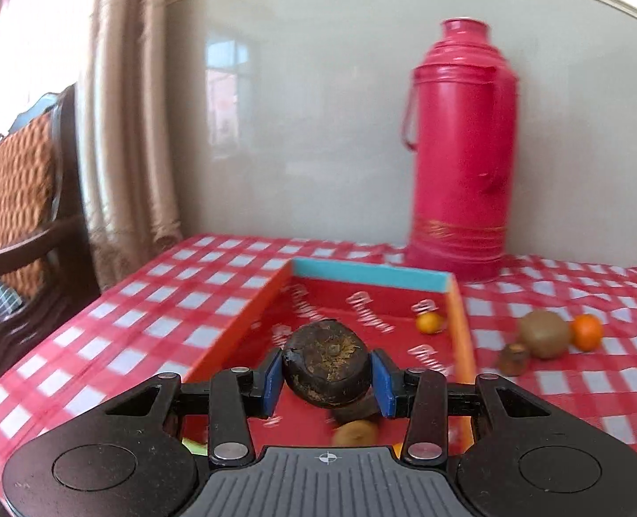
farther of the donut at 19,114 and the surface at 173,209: No donut in this image
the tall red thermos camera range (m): 0.36
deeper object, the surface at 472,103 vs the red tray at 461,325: surface at 472,103
